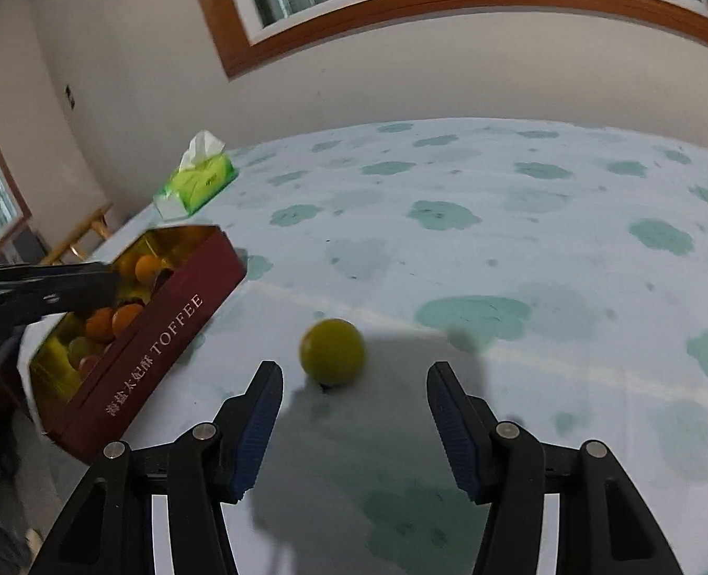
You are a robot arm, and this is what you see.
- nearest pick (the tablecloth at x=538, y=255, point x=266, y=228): the tablecloth at x=538, y=255
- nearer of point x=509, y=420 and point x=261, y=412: point x=261, y=412
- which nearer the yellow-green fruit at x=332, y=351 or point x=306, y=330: the yellow-green fruit at x=332, y=351
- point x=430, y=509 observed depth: 11.2cm
